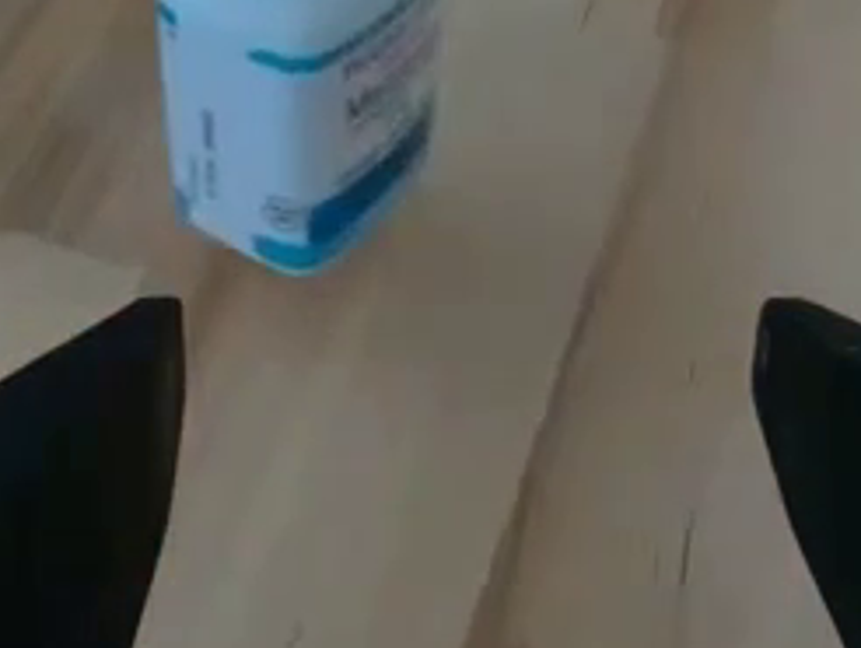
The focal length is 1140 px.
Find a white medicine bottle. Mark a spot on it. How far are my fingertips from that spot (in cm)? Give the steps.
Where the fingertips would meet: pixel (491, 361), depth ≈ 11.0 cm
White medicine bottle: pixel (302, 15), depth ≈ 18.0 cm
Ahead = object depth − fingertip depth = 18.0 − 11.0 = 7.0 cm
Right of the fingertips ≈ -2.3 cm
Down from the fingertips ≈ -4.2 cm
Distance = √(ahead² + right² + down²) = √(7.0² + (-2.3)² + (-4.2)²) = 8.5 cm
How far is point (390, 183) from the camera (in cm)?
22.1
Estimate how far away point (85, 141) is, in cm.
27.8
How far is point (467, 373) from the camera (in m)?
0.228
